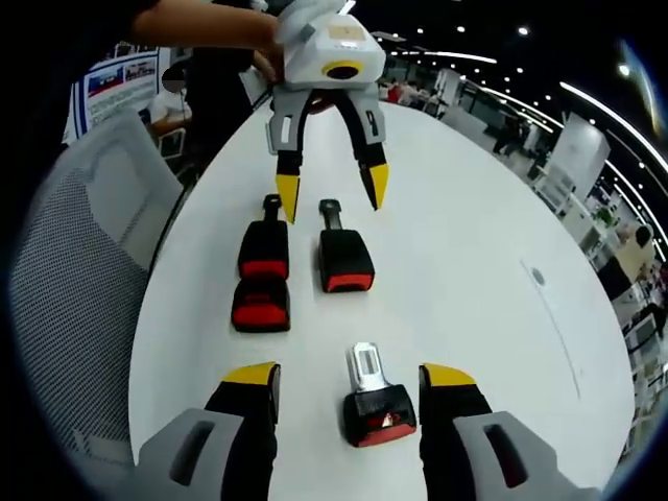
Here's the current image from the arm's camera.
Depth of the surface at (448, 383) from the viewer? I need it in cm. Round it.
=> 8 cm
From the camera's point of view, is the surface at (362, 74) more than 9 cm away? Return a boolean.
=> true
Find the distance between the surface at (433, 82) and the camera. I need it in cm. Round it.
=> 362 cm
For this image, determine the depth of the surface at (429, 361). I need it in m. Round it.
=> 0.19 m
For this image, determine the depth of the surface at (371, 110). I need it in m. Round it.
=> 0.17 m
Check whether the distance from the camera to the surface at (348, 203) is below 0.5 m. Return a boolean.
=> true
